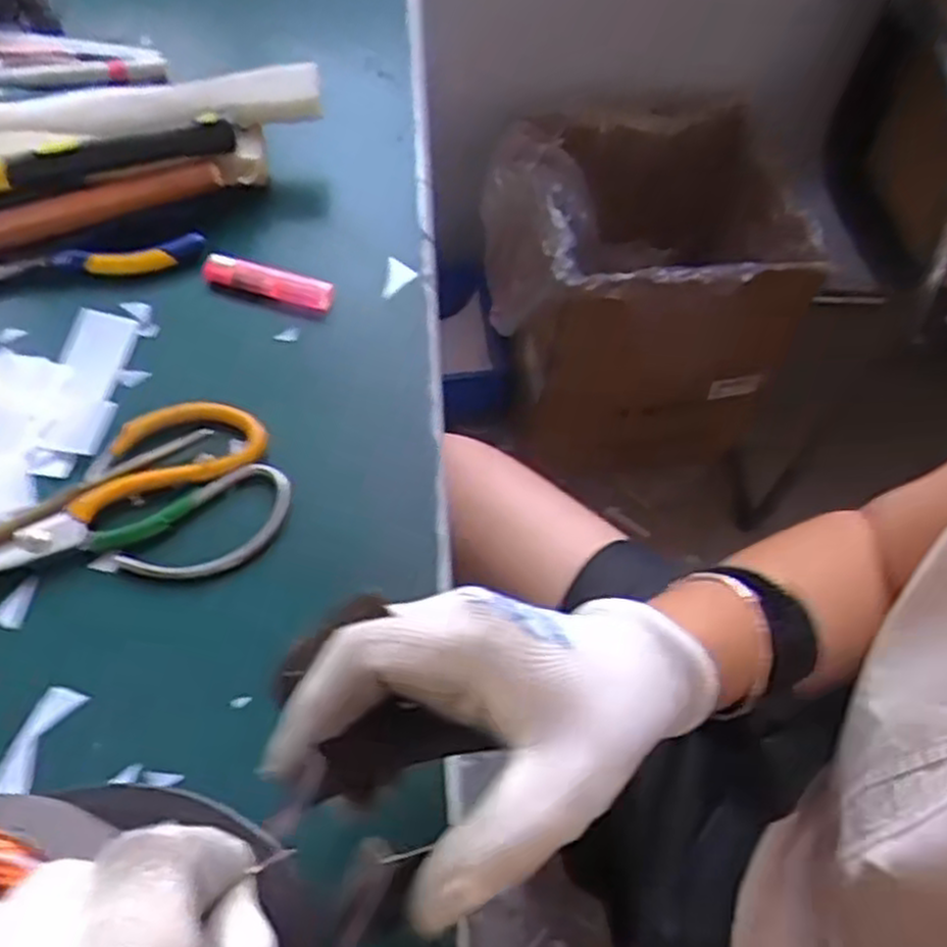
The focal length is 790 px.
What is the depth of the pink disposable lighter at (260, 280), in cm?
49.2
